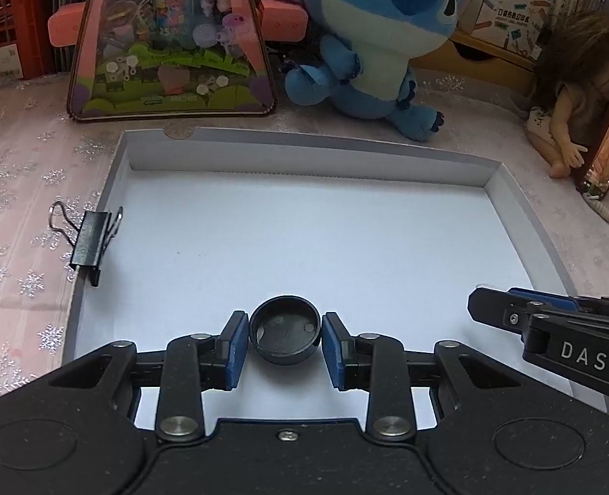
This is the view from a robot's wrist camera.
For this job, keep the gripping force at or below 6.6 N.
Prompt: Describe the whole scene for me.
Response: A black gripper reaches over a shallow white box, with its two fingers on either side of a round black cap. A black binder clip is attached to the left edge of the box, which rests on a pink surface with a snowflake pattern. Behind it are a blue plush toy, a clear-fronted case of small toys and a doll.

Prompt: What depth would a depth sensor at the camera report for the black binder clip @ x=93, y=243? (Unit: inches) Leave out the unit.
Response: 5.9

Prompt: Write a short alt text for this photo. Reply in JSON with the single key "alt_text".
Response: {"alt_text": "Gripper jaws around a small object in a shallow box, with toys in the background"}

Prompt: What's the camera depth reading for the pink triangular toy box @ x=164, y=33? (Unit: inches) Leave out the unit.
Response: 9.1

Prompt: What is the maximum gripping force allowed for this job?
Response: 6.6 N

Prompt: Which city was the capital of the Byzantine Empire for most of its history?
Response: Constantinople was the capital of the Byzantine Empire for most of its history.

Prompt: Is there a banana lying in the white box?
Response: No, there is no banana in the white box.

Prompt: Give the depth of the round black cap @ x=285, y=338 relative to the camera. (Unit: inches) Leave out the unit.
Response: 6.4

